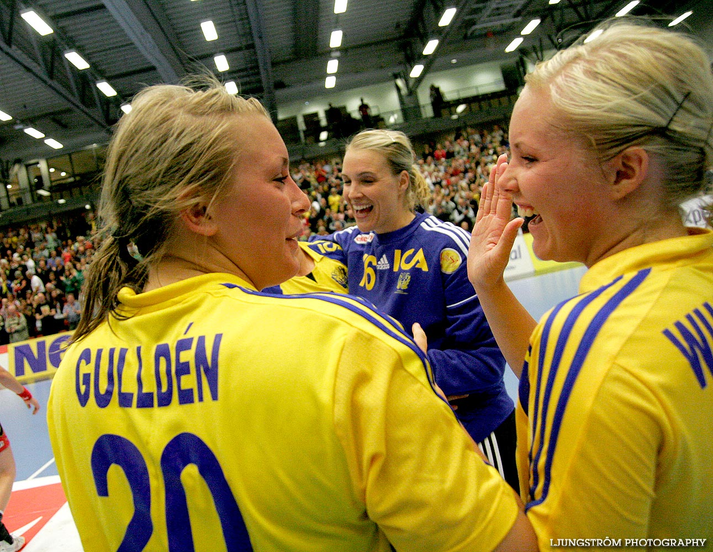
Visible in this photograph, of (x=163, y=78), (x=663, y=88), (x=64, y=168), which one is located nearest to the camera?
(x=663, y=88)

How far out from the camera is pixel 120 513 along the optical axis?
3.21 feet

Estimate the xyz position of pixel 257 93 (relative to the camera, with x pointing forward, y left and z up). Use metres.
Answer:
(21.45, 4.15, 7.67)

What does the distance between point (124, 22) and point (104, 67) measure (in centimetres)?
577

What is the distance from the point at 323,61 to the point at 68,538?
817 inches

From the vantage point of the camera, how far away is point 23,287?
15.3 meters

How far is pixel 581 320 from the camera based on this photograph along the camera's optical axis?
0.90m

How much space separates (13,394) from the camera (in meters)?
10.5

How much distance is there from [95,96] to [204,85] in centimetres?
1930

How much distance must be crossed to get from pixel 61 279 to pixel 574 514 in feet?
55.1

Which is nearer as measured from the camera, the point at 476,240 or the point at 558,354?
the point at 558,354

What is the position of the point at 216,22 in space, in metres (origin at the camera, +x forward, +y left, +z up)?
(15.46, 4.25, 7.66)

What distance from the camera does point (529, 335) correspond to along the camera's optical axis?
4.94ft

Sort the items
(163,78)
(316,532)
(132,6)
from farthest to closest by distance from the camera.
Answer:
(163,78), (132,6), (316,532)

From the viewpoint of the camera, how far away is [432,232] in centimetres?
238

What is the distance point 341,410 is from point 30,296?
16.8 metres

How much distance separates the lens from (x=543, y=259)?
1254 mm

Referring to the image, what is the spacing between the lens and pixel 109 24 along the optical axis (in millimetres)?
14062

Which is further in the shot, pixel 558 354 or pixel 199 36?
pixel 199 36

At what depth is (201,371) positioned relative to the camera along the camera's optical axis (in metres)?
0.88

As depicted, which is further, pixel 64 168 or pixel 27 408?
pixel 64 168

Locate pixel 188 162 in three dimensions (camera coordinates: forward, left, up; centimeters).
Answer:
(105, 35, 23)

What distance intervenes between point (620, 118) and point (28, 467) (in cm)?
664
